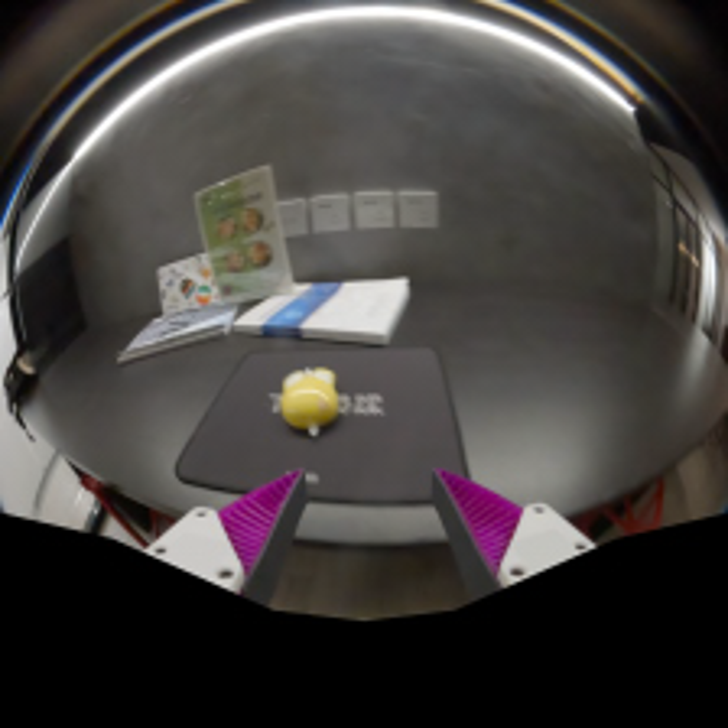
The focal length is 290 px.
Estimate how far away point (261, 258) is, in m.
0.59
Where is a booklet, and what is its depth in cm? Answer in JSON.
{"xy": [242, 232], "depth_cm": 56.0}
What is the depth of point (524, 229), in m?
0.58
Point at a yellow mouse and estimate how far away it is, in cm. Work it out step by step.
Pixel: (310, 401)
Edges: (281, 401), (336, 401)
Apparent size = 336 - 281 = 55 px
Real size: about 5.7 cm
Depth = focal length * real size / apparent size = 290 * 5.7 / 55 = 30.1 cm
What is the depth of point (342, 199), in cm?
58.0
